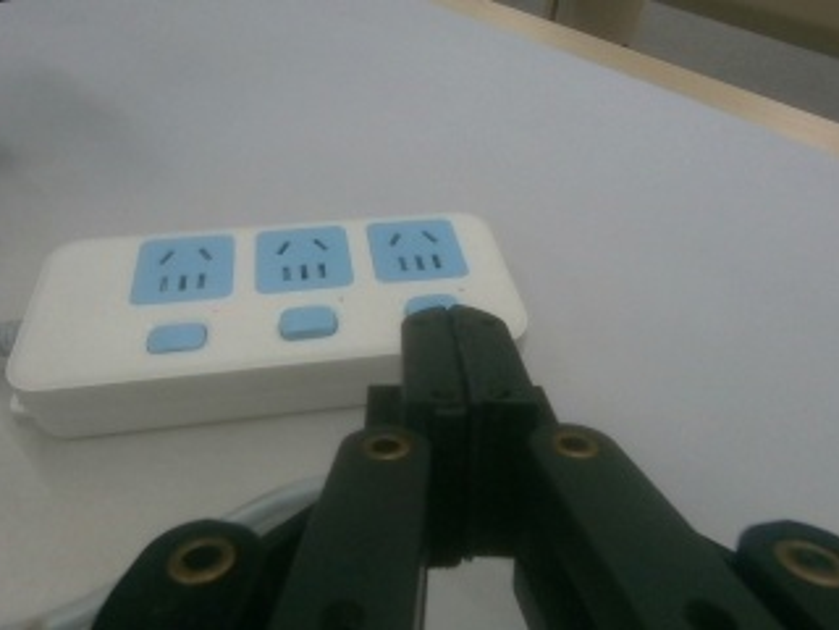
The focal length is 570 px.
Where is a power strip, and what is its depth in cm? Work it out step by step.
Location: (187, 329)
Endpoints: (16, 346), (516, 290)
Size in pixels = sqrt((516 - 16)**2 + (346 - 290)**2) = 503 px
Physical size ~ 16.4 cm
Depth = focal length * physical size / size in pixels = 570 * 16.4 / 503 = 18.6 cm
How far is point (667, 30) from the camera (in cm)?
187.2
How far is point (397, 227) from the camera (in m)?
0.222
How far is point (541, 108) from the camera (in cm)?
34.9
